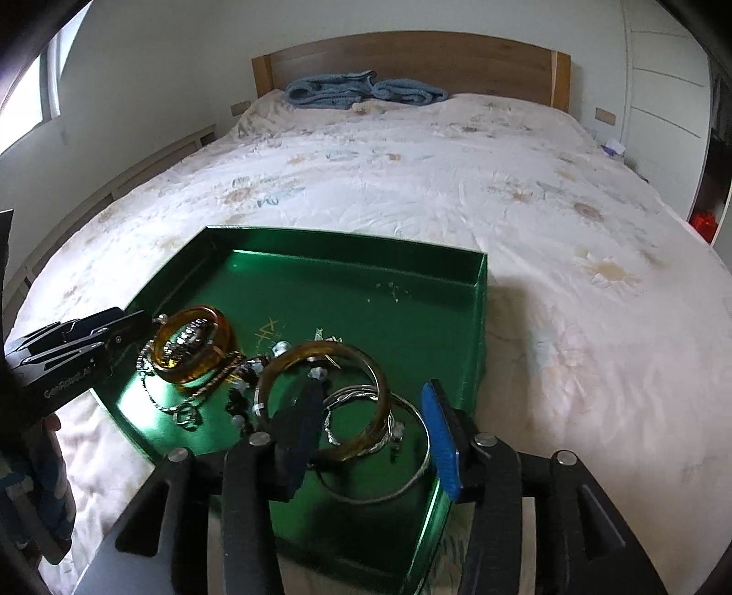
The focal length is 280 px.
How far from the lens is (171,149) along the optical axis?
1197mm

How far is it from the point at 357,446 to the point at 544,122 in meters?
1.304

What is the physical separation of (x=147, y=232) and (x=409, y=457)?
0.560 m

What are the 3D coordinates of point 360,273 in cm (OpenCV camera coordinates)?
(-1.0, -3.3, 24.0)

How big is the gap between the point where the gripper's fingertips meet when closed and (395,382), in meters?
0.042

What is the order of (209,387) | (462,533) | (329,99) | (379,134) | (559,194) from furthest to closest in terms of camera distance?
(329,99), (379,134), (559,194), (209,387), (462,533)

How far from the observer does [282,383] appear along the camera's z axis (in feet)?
0.563

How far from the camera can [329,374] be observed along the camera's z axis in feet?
0.565

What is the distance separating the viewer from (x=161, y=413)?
0.155 m

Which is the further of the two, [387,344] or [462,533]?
[387,344]

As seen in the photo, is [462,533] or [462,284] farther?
[462,284]

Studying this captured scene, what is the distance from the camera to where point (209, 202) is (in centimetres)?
42.7

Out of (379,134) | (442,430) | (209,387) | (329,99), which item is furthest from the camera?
(329,99)

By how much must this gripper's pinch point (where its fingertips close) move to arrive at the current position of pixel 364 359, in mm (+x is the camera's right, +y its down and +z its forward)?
(-5, -9, 31)

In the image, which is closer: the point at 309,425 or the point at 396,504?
the point at 309,425

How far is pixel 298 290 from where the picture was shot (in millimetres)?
233

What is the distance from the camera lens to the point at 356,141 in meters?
0.612

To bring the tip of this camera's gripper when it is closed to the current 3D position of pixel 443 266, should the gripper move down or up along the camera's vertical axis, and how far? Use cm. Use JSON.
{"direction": "up", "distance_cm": 7.2}

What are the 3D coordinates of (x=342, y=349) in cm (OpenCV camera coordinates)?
(-1.8, 2.3, 16.7)

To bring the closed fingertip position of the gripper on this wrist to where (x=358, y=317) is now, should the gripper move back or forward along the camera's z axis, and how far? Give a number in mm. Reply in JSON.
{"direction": "forward", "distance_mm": 78}

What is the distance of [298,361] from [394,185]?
0.301m

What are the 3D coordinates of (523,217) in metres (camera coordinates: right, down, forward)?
(0.183, -0.114, 0.293)

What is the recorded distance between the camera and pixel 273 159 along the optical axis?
0.586 m

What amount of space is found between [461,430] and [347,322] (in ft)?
0.454

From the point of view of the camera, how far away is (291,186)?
416 millimetres

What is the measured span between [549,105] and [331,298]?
1702 mm

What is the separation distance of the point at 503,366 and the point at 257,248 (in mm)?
251
